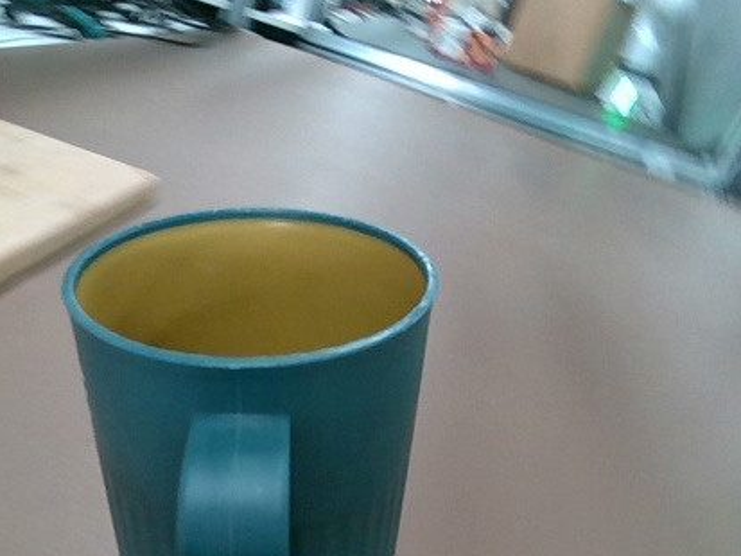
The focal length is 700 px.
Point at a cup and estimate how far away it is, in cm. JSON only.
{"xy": [252, 338], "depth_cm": 19.5}
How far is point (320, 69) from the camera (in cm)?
128.3
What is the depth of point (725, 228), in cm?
103.3
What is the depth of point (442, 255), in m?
0.56
